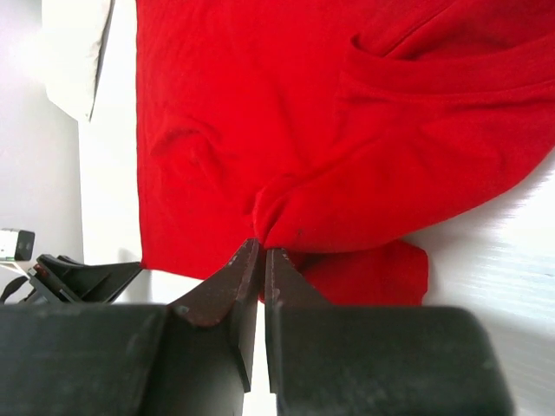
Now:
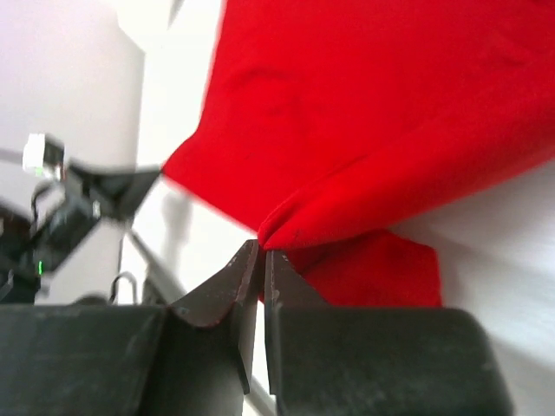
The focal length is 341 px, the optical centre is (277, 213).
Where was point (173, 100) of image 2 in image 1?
[105, 163]
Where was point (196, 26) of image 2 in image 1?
[116, 94]
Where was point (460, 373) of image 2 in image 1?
on the gripper
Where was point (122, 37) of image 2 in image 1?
[51, 110]
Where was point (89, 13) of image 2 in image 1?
[14, 93]
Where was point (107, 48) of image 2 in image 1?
[36, 123]
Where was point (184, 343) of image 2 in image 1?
on the gripper
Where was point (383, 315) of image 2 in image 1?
on the gripper
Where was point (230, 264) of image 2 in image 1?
on the gripper
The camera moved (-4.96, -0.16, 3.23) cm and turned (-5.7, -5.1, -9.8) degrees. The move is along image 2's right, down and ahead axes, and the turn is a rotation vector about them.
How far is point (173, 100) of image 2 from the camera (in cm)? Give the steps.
Same point in image 1: (105, 163)
Lens distortion: small
With the camera's turn undone = (105, 163) rotated by (5.7, 5.1, 9.8) degrees = (151, 105)
Disparity in x = 151 - 173 = -22 px
Pixels from centre = 151 - 277 = -126 px
Depth = (focal length × move right - pixels from centre × move ahead) / disparity = (341 × (-4.96) - (-126) × 3.23) / (-22) = (-1691.36 - (-406.98)) / (-22) = -1284.38 / (-22) = 58.4 cm
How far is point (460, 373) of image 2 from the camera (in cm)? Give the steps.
Same point in image 1: it moves with the camera, so can't triangulate
Depth ≈ 3.0 cm
